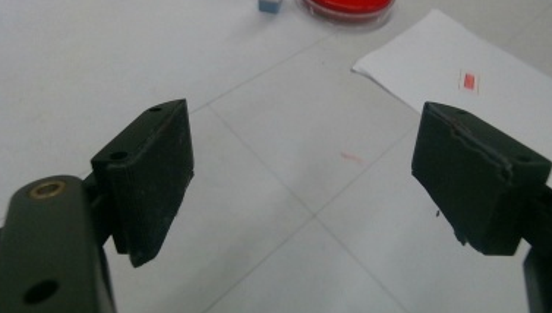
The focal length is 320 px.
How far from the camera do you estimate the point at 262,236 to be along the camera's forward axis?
0.492 ft

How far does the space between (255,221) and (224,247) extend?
19 millimetres

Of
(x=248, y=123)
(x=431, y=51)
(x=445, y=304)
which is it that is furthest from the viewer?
(x=431, y=51)

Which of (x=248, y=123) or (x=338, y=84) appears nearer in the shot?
(x=248, y=123)

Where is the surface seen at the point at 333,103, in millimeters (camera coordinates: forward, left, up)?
(196, -35, 33)

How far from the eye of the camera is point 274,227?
15.3 cm

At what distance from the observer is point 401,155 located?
7.05 inches

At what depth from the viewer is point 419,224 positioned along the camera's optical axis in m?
0.158

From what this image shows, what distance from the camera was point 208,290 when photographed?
136 millimetres

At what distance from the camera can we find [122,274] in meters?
0.137

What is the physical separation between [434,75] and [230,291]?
0.190m

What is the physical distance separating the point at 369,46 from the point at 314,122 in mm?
86

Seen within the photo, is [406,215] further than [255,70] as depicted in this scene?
No

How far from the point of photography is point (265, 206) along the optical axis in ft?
0.518

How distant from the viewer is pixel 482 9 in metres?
0.265

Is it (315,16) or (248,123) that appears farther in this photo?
(315,16)

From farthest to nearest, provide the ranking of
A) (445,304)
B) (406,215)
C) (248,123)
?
(248,123) → (406,215) → (445,304)

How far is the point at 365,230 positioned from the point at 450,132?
80 mm

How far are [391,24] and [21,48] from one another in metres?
0.259

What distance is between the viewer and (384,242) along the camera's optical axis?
0.152m

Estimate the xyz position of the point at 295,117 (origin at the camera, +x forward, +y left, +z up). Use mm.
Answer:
(188, -11, 23)

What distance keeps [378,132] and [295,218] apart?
75 millimetres

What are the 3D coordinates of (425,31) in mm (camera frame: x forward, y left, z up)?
(242, -116, 98)
